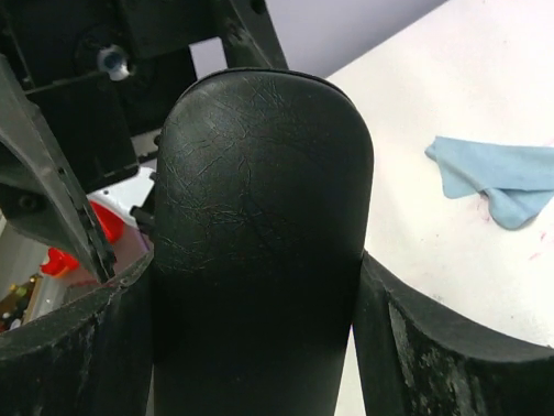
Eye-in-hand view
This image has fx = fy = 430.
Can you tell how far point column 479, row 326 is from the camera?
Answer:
The estimated depth of point column 479, row 326 from the camera is 8.3 cm.
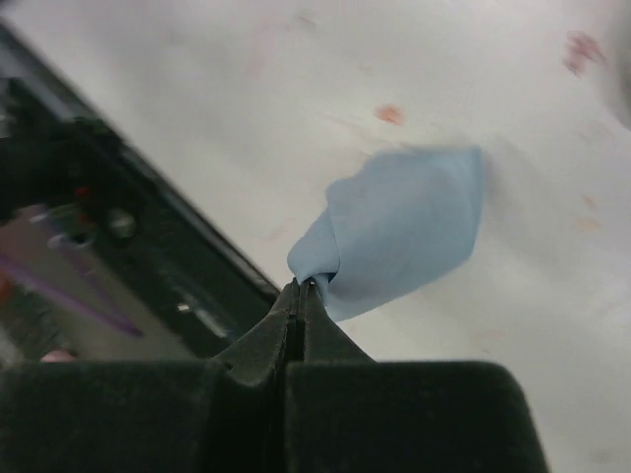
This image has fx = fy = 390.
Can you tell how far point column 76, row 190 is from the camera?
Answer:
The estimated depth of point column 76, row 190 from the camera is 37.9 cm.
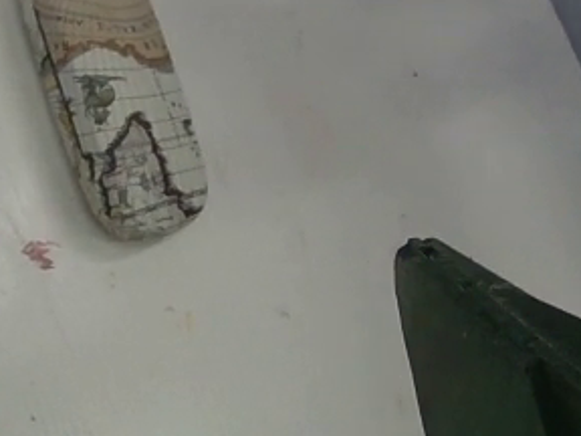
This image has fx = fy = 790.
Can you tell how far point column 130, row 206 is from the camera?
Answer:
The estimated depth of point column 130, row 206 from the camera is 34.0 cm.
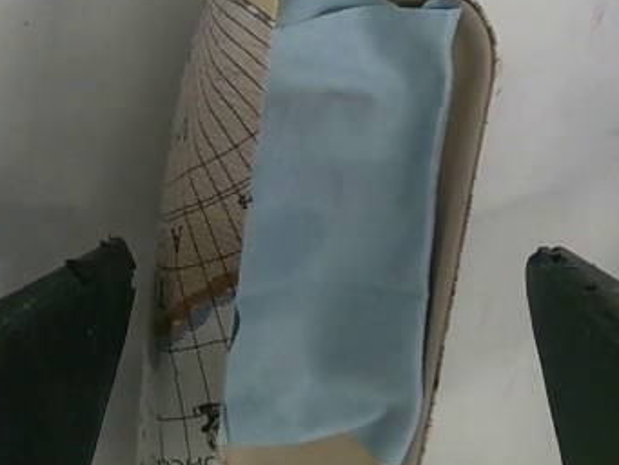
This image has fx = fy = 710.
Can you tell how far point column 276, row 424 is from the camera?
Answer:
The estimated depth of point column 276, row 424 from the camera is 20.6 cm.
